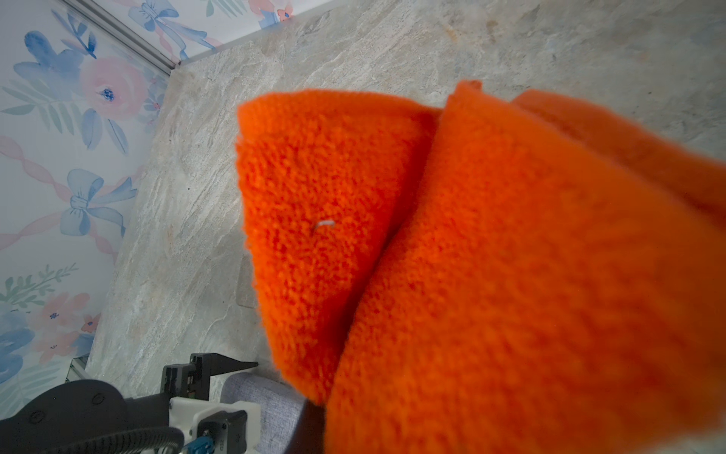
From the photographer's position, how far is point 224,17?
0.54 meters

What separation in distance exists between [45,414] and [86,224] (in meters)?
0.62

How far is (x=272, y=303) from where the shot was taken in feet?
0.21

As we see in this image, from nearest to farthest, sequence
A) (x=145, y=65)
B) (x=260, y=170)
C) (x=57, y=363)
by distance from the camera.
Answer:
1. (x=260, y=170)
2. (x=57, y=363)
3. (x=145, y=65)

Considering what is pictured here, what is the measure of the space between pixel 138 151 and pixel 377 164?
842 mm

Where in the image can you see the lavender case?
(255, 396)

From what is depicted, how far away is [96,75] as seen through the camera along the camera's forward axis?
0.59m

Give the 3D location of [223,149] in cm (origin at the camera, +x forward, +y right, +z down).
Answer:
(49.1, -23.8, -14.0)

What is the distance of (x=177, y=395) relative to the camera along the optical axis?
0.25 meters

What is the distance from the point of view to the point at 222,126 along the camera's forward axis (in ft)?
1.68

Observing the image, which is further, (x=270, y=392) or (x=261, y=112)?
(x=270, y=392)

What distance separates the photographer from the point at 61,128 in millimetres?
554

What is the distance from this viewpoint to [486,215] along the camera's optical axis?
0.06m

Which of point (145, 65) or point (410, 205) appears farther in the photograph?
point (145, 65)

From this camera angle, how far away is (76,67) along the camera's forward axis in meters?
0.57

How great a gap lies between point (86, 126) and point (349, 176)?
82.6cm

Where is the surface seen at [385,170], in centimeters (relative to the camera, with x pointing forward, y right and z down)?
(6.6, 1.0, -1.4)

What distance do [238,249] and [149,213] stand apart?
321 millimetres
